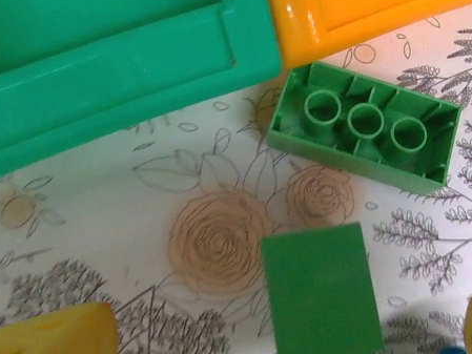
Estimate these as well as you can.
Input: After the wrist spins the camera 360 degrees about its viewing axis, where does the smooth-sided green brick @ column 322, row 290 appear, left or right? Format: JSON
Output: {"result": "right"}
Input: Which side of the upturned green brick @ column 365, row 127 do I nudge, left or right, so it ends up farther from the middle of the image? Format: JSON
Output: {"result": "left"}
Input: Suppose the smooth-sided green brick @ column 322, row 290 gets flicked horizontally so it leaves the picture as soon as possible. Does it go right or left? Format: JSON
Output: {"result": "right"}
